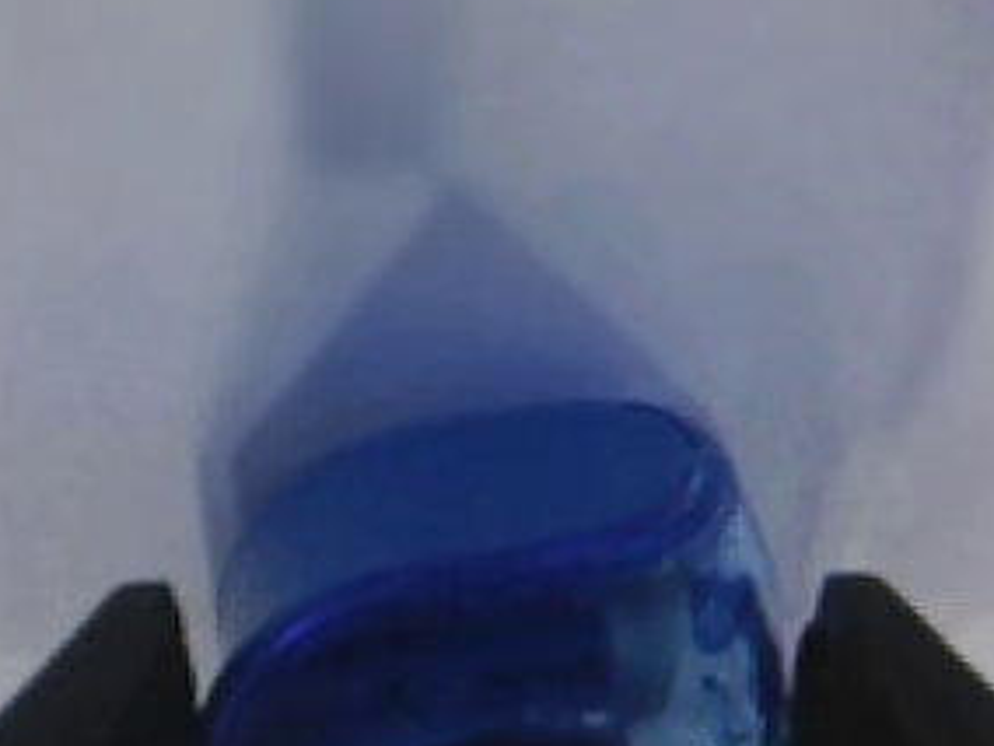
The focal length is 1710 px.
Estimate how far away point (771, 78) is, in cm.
11.1
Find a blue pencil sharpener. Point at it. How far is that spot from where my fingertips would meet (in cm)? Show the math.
Where the fingertips would meet: pixel (483, 628), depth ≈ 12.1 cm
Blue pencil sharpener: pixel (498, 705), depth ≈ 11.2 cm
Ahead = object depth - fingertip depth = 11.2 - 12.1 = -0.9 cm
Right of the fingertips ≈ 0.1 cm
Down from the fingertips ≈ 0.3 cm
Distance = √(ahead² + right² + down²) = √((-0.9)² + 0.1² + 0.3²) = 1.0 cm
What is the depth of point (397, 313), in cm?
11.9
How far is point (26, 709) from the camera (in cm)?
9.8
